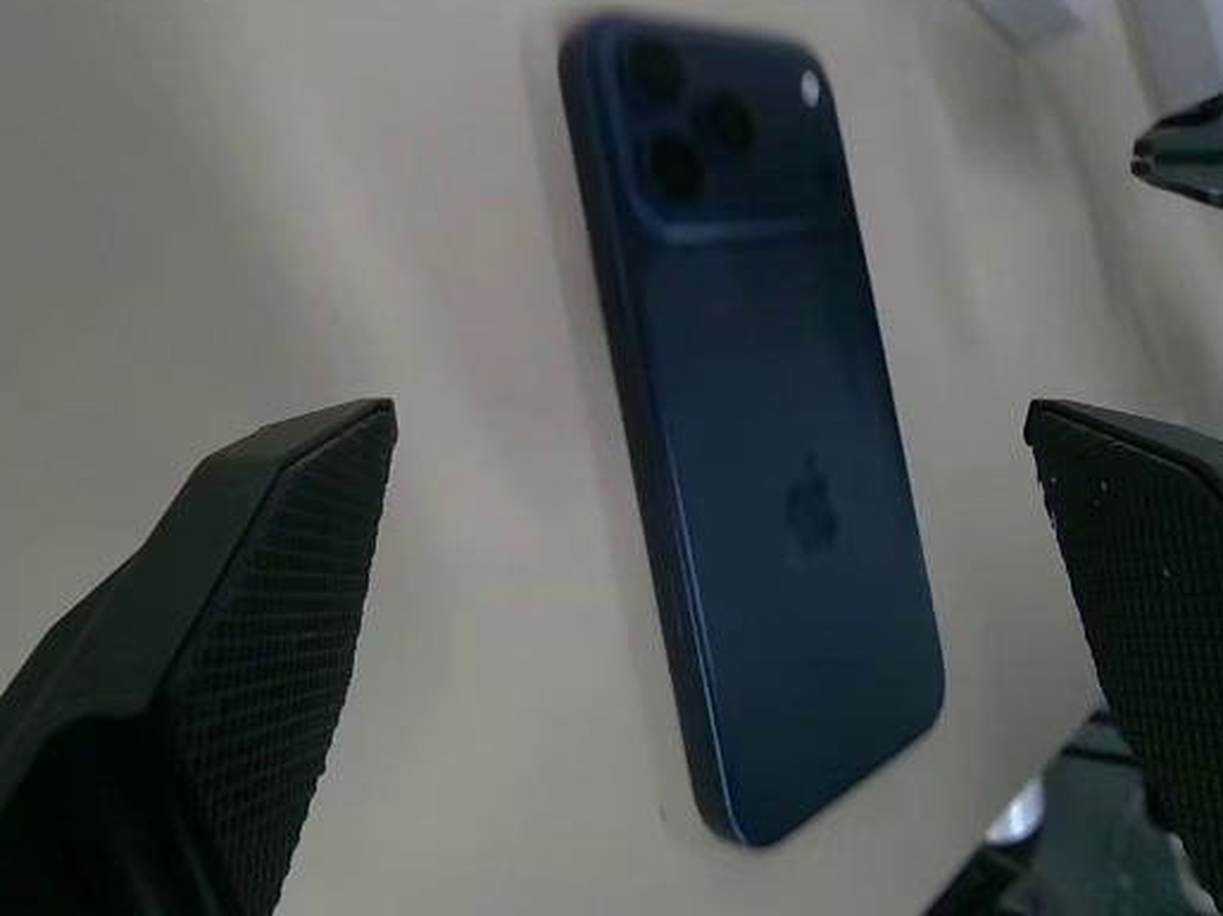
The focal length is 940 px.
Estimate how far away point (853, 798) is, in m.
0.213
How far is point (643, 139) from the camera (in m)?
0.184
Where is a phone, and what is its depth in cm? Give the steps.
Position in the image: (705, 129)
Opposite edges: (684, 24), (832, 800)
Span in pixels = sqrt((832 - 684)^2 + (800 - 24)^2) = 790 px
Real span: about 16.7 cm
Distance from the camera = focal length * real span / span in pixels = 940 * 16.7 / 790 = 19.9 cm
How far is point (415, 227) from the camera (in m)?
0.157
